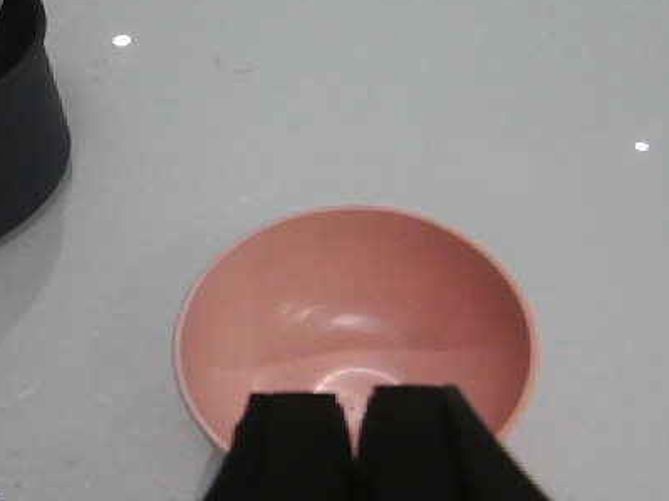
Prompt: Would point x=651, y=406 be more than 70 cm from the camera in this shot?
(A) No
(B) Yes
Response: (A) No

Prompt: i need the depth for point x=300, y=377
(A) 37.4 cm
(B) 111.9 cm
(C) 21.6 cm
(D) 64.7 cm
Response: (A) 37.4 cm

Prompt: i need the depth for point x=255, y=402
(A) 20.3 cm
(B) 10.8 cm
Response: (B) 10.8 cm

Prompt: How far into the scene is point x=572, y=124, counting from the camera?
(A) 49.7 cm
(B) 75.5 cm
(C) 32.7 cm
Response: (A) 49.7 cm

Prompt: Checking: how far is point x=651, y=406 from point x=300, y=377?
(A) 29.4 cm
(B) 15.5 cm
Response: (B) 15.5 cm

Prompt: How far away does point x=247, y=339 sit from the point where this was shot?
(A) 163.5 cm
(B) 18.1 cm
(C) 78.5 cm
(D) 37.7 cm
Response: (D) 37.7 cm

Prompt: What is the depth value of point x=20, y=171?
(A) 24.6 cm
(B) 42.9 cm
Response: (B) 42.9 cm

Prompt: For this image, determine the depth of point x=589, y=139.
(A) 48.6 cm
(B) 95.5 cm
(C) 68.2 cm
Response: (A) 48.6 cm

